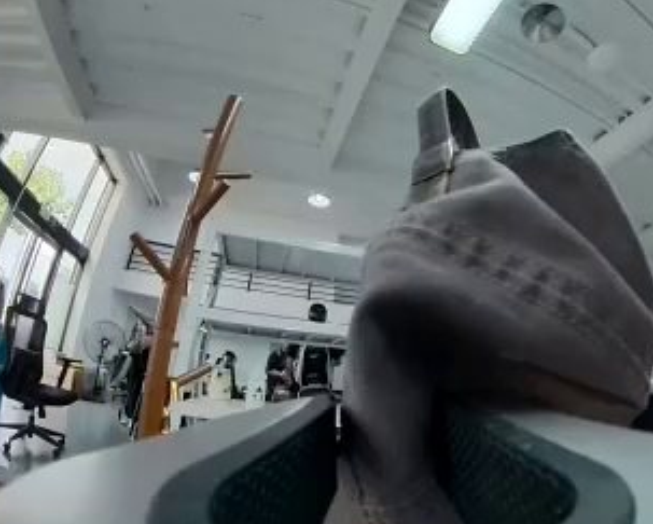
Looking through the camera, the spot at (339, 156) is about two hundred fifty-three centimetres away.
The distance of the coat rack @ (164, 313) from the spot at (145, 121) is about two hundred thirty-seven centimetres.
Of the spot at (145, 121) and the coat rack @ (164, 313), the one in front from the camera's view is the coat rack @ (164, 313).
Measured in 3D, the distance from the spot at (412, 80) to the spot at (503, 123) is seventy-seven centimetres.
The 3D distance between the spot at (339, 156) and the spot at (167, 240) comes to five hundred eighty-seven centimetres.
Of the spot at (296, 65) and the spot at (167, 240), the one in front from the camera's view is the spot at (296, 65).
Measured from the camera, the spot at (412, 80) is one hundred eighty centimetres away.
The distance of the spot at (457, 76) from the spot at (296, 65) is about one hundred centimetres.
